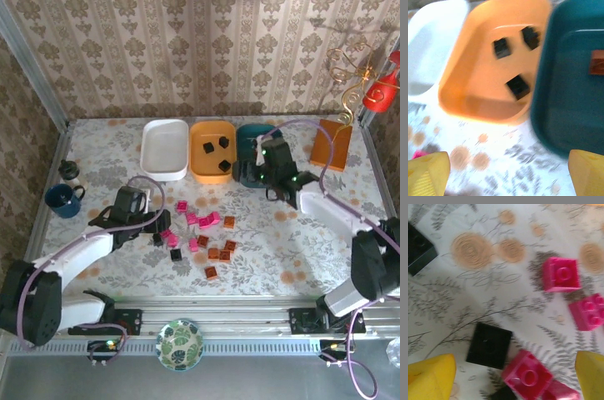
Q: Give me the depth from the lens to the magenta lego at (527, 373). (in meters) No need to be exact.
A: About 0.14 m
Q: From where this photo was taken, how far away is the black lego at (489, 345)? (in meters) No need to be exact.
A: About 0.13 m
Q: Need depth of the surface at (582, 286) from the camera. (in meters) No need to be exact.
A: About 0.18 m
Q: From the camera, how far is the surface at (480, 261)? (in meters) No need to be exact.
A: About 0.16 m
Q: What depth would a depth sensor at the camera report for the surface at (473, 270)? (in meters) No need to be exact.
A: About 0.16 m
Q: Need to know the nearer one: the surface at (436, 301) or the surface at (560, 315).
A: The surface at (436, 301)
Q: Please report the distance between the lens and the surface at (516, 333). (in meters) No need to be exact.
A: About 0.16 m
